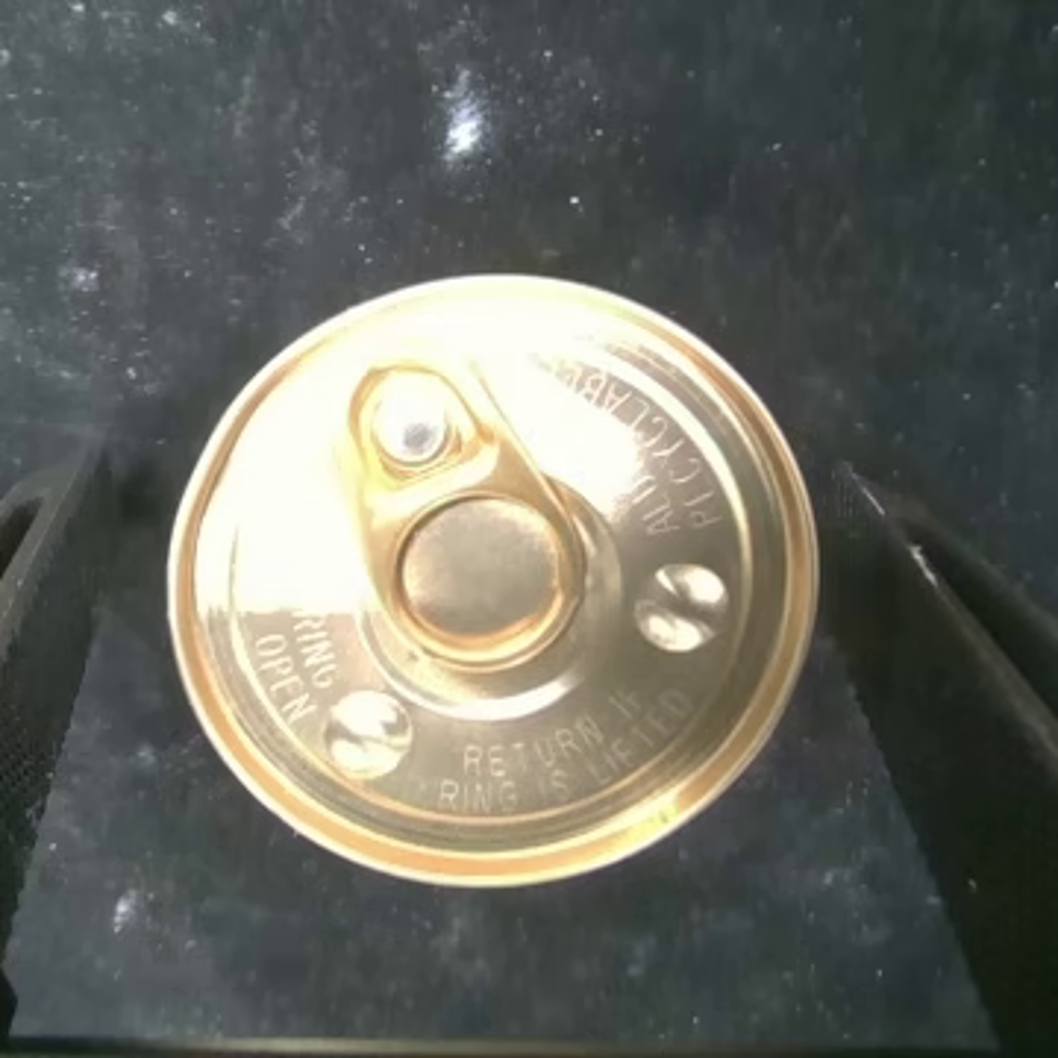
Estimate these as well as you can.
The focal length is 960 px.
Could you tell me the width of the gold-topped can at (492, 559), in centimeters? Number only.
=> 6.5
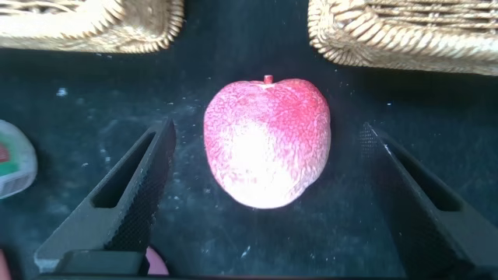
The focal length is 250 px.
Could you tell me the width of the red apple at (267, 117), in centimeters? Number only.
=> 6.1
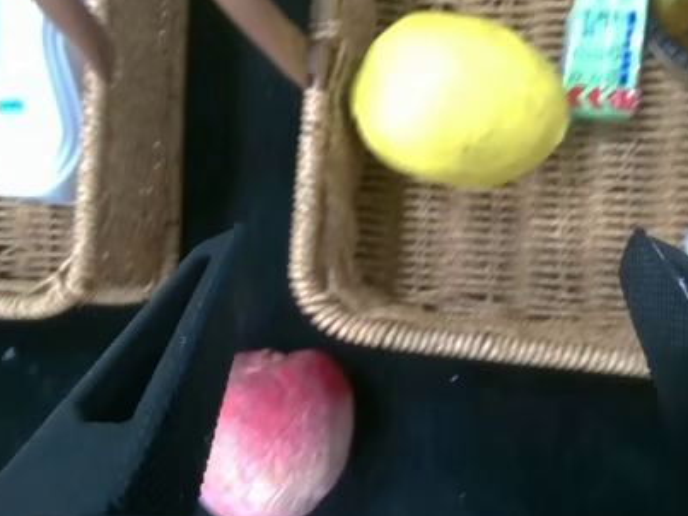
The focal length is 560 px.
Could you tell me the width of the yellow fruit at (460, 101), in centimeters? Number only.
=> 7.7
